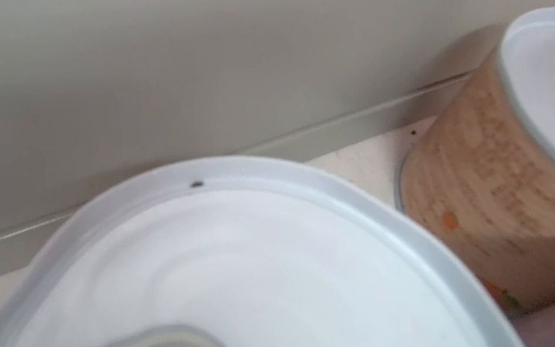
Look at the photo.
Measured point to point, pixel (529, 93) and the orange-label can at (515, 185) are two centimetres apart.
The segment joining pixel (544, 268) and pixel (419, 11) has a length of eight centimetres.
When the orange-label can at (515, 185) and pixel (455, 55) are compared by camera distance, the farther is pixel (455, 55).
The range from the camera to pixel (325, 60) is twelve centimetres.
The segment joining pixel (325, 60) and pixel (537, 256) has a length of eight centimetres.
Pixel (419, 11) is at a depth of twelve centimetres.
The camera sees pixel (529, 93) at a depth of eleven centimetres.
